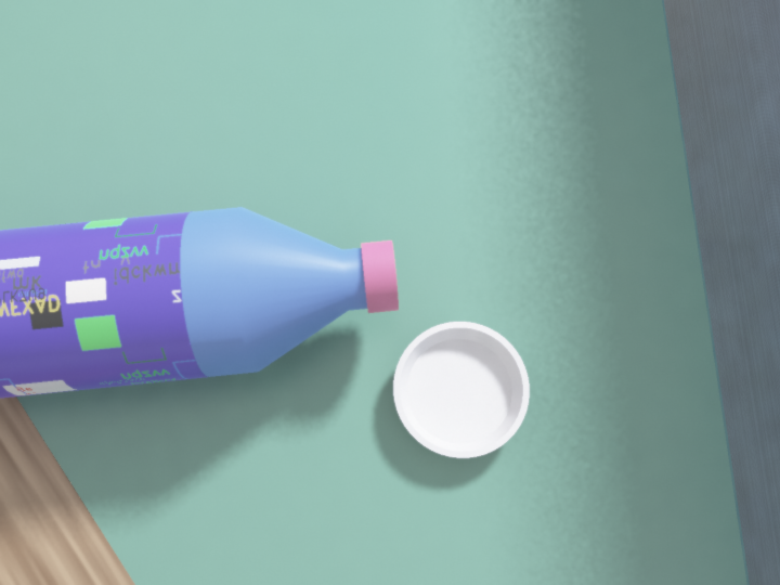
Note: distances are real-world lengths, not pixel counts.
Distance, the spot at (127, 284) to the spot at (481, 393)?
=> about 15.9 centimetres
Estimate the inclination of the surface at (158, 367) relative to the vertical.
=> about 24 deg
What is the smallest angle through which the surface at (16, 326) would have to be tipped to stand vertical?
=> about 68 deg
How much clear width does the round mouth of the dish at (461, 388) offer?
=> about 5.5 centimetres
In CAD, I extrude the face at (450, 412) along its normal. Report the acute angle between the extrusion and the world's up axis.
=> about 0 deg
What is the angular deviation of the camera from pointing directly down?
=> about 14 deg
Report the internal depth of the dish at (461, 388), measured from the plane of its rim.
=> about 0.9 centimetres
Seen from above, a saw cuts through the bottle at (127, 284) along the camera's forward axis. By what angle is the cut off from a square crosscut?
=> about 6 deg
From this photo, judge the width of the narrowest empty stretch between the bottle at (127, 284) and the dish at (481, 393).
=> about 1.9 centimetres
